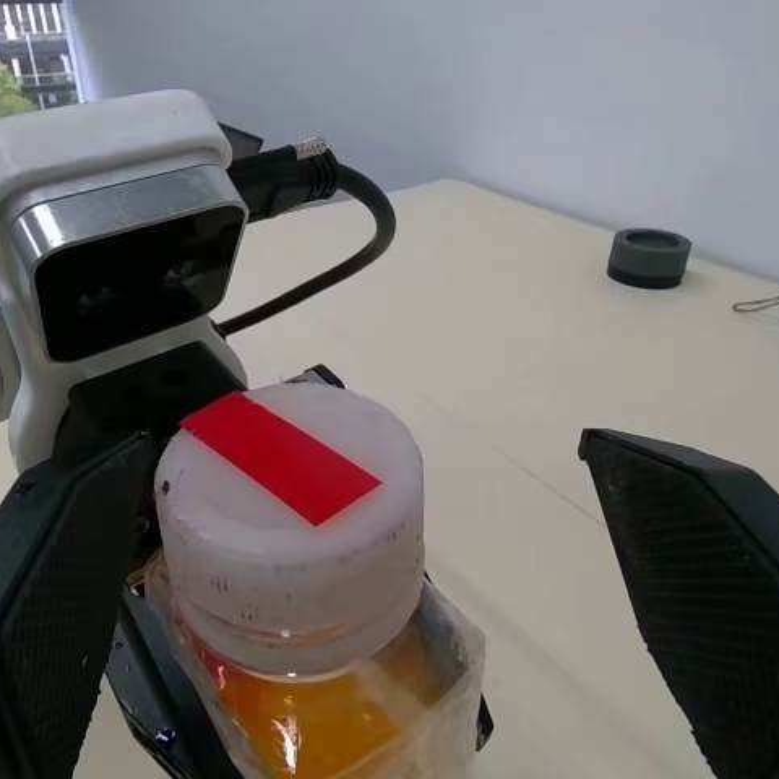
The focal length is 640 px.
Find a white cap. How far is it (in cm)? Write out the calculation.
Pixel: (286, 593)
Endpoints: (163, 529), (422, 529)
Size in pixels = 422 - 163 = 259 px
Real size ≈ 3.9 cm
Distance from the camera = focal length · real size / size in pixels = 640 · 3.9 / 259 = 9.6 cm
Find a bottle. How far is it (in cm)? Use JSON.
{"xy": [333, 666], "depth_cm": 9.8}
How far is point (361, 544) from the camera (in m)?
0.09
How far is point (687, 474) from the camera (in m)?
0.08
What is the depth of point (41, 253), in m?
0.10
